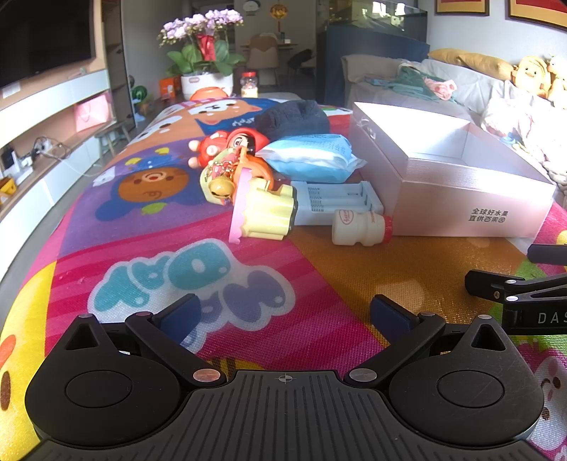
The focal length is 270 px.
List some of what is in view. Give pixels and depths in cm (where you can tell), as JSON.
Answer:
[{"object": "dark cloth", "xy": [292, 119], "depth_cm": 28.4}, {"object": "orange pumpkin toy", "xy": [255, 167]}, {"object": "white battery charger", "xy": [337, 202], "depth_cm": 22.3}, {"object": "blue tissue pack", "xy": [312, 156], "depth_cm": 19.9}, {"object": "red cap", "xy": [387, 229], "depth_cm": 18.0}, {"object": "open pink box", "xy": [457, 198], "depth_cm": 18.0}]

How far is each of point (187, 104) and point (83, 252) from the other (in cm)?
47.0

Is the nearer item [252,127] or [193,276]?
[193,276]

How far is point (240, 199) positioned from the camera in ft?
0.543

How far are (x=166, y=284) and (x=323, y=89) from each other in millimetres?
2232

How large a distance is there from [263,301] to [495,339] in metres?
0.127

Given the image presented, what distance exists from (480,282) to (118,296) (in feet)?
0.798

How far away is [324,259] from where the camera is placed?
18.4 centimetres

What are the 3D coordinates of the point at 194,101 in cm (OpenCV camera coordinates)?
(-20.4, -30.3, 53.0)

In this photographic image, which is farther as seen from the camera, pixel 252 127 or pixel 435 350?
pixel 252 127

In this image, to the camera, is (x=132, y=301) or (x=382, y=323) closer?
(x=382, y=323)

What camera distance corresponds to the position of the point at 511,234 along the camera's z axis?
0.194 meters

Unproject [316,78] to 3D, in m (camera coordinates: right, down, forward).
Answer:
(0.301, -1.396, 2.080)

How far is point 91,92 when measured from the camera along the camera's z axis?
1.480 metres

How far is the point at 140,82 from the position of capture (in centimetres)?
238.5

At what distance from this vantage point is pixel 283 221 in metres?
0.180

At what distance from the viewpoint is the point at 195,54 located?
94.8 cm

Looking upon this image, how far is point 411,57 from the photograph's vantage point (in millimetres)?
1625
